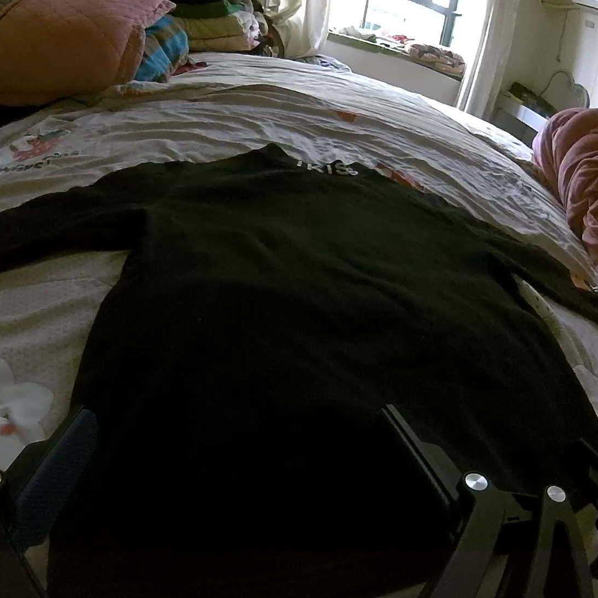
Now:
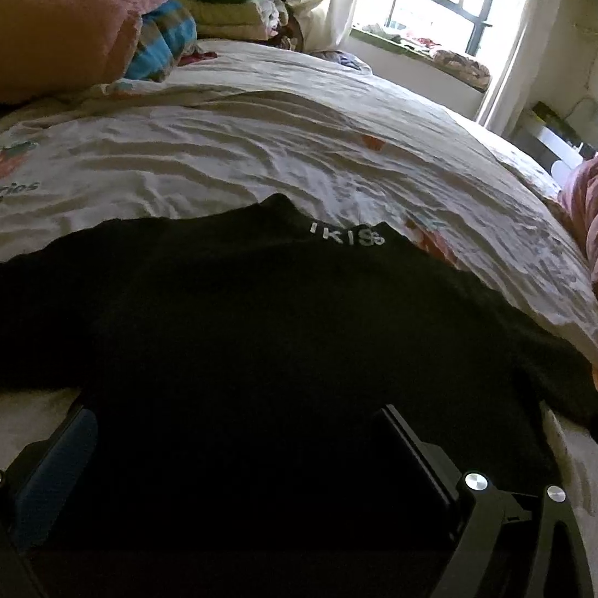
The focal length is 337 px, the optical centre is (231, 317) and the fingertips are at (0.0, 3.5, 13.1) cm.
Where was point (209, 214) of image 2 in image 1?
[218, 159]
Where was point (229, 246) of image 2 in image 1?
[235, 174]
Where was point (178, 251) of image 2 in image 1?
[199, 177]
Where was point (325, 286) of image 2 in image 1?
[311, 194]
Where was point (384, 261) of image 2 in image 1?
[359, 185]
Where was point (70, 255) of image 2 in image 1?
[116, 183]
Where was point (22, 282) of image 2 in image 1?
[78, 201]
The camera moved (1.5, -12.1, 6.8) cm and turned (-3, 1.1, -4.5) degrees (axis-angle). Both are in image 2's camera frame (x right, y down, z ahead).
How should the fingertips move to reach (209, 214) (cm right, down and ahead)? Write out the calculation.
In image 1: (218, 159)
Lens distortion: too large to triangulate
Depth ≈ 32.2 cm
Right of the camera ≈ -2.1 cm
Down from the camera ≈ -10.2 cm
From the fingertips = (right, down, depth) - fingertips = (-2.1, -10.2, 32.2) - (0.0, 3.5, 13.1) = (-2.1, -13.7, 19.1) cm
Between the fingers? no
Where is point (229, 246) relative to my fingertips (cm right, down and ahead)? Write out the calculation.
In image 1: (235, 174)
Lens distortion: too large to triangulate
Depth ≈ 28.5 cm
Right of the camera ≈ -0.2 cm
Down from the camera ≈ -6.2 cm
From the fingertips = (right, down, depth) - fingertips = (-0.2, -6.2, 28.5) - (0.0, 3.5, 13.1) = (-0.2, -9.7, 15.4) cm
Between the fingers? no
